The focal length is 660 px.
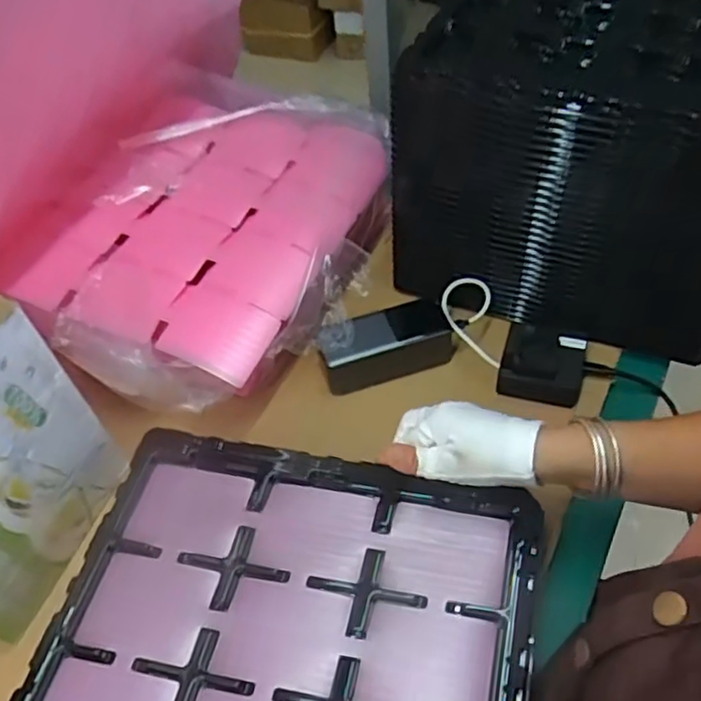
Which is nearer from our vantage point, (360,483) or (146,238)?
(360,483)

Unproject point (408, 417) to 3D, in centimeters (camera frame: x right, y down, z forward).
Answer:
(5.0, 5.8, 55.7)

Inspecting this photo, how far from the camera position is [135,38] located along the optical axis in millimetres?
844

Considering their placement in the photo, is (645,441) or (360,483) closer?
(645,441)

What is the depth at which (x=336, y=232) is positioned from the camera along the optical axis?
72.2 centimetres

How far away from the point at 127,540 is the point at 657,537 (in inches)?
22.42

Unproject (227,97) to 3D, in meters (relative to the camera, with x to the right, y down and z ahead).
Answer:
(-0.154, -0.318, 0.891)

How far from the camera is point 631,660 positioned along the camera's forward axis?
0.30m

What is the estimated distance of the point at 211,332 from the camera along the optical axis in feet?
2.03

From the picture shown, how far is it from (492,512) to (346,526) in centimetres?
11.6

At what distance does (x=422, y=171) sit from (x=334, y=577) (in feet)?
1.42

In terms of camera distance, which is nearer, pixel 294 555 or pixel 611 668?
pixel 611 668

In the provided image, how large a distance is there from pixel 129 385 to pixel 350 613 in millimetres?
313

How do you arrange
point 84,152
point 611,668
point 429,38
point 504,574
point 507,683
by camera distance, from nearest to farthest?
point 611,668 < point 507,683 < point 504,574 < point 429,38 < point 84,152

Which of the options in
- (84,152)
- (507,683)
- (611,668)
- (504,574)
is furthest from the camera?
(84,152)

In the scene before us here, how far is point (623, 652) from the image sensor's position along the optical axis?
12.14 inches

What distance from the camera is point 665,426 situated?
1.577 feet

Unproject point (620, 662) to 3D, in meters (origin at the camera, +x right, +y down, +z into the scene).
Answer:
(0.134, 0.156, 0.308)

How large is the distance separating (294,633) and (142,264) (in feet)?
1.31

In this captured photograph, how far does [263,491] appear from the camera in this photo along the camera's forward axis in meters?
0.54

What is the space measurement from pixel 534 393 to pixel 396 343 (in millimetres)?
147

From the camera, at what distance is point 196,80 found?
34.85 inches

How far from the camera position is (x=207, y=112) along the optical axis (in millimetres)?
890
